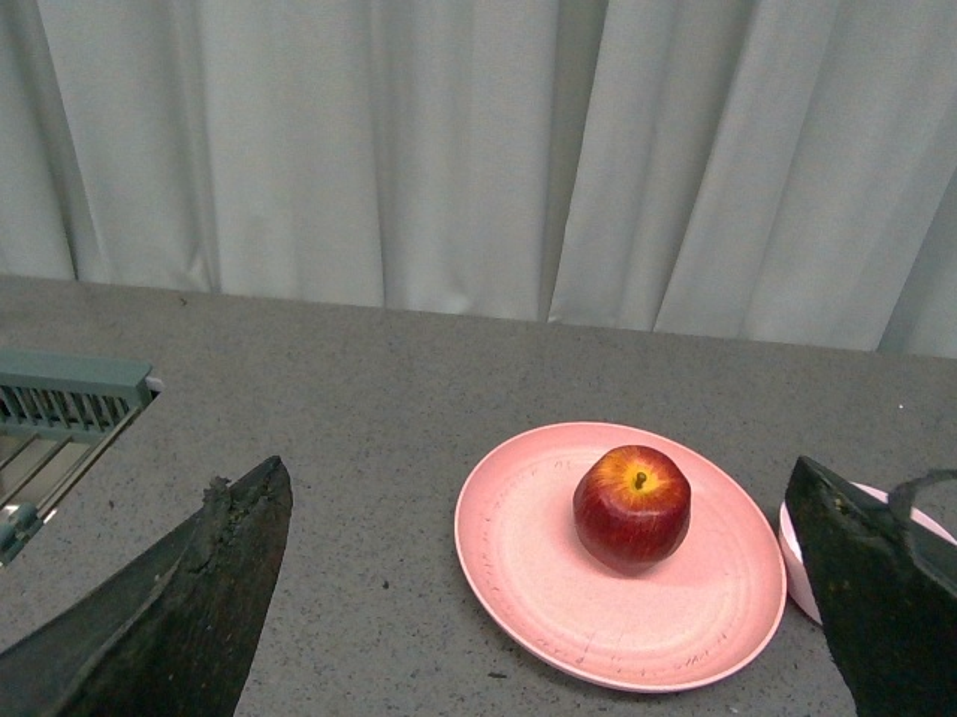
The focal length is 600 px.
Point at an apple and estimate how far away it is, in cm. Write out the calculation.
Position in the image: (633, 496)
Opposite edges: (590, 552), (676, 466)
Size in pixels = √((676 - 590)² + (552 - 466)²) = 122 px
Physical size ≈ 8.2 cm
Depth = focal length · physical size / size in pixels = 600 · 8.2 / 122 = 40.3 cm
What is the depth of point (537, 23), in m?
0.556
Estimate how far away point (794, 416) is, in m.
0.595
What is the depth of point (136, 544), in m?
0.429
